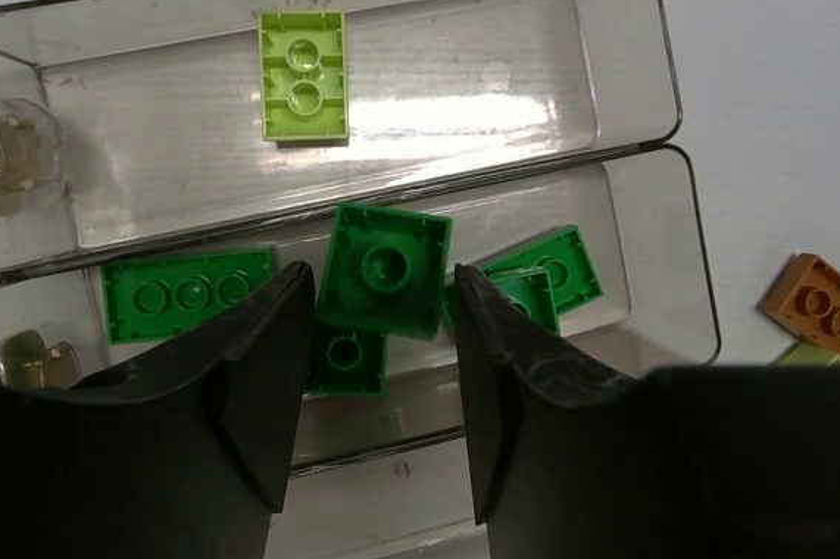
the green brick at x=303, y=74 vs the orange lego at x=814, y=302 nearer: the green brick
